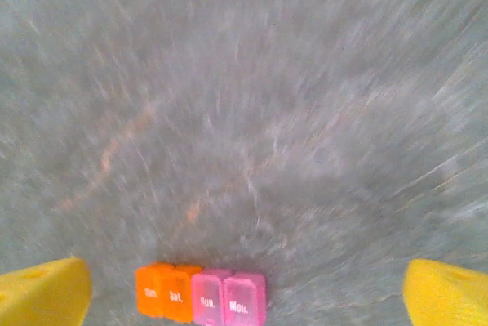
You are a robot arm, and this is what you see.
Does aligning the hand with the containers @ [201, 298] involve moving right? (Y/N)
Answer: N
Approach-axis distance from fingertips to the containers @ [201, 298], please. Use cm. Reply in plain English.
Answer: Counting only the direction the gripper points, the containers @ [201, 298] is ahead of the jaw tips by 10.6cm.
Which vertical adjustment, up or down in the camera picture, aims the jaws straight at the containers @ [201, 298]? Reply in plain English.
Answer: In the wrist camera frame, the gripper points at the containers @ [201, 298] by going down.
